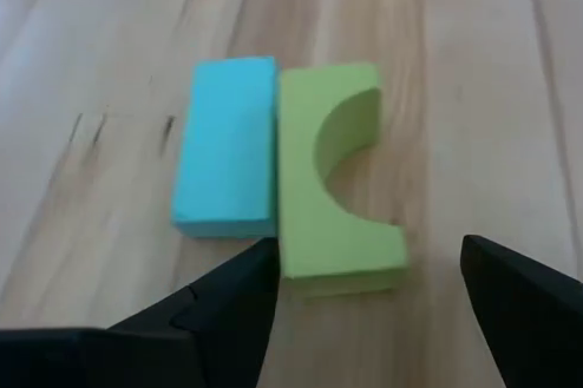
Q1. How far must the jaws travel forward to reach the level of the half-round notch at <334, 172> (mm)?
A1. 26 millimetres.

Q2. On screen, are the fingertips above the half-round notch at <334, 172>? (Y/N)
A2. N.

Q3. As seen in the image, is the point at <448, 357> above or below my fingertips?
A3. In the image, the point at <448, 357> is below the fingertips.

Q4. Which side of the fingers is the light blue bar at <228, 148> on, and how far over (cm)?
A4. Best guess: 4.3 centimetres left.

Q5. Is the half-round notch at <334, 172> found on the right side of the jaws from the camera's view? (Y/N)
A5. N.

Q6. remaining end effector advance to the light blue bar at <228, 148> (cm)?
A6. 1.6 centimetres from the fingertips.

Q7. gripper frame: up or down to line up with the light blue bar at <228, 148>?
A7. Move the gripper up.

